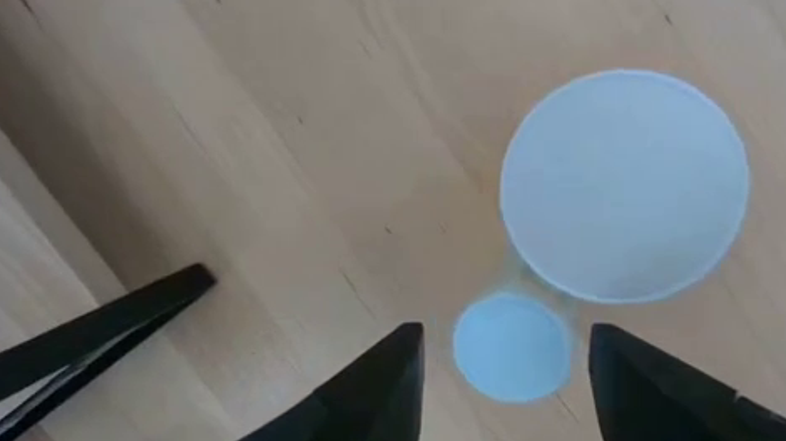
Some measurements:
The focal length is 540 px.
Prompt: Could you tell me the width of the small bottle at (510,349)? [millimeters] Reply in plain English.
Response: Around 26 millimetres, I'd say.

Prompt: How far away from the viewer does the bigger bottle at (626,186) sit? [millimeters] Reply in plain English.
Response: Close to 101 millimetres.

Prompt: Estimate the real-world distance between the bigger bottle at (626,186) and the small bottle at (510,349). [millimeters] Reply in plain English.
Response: 43 millimetres

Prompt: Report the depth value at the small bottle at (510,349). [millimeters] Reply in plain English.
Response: The small bottle at (510,349) sits about 119 millimetres away.

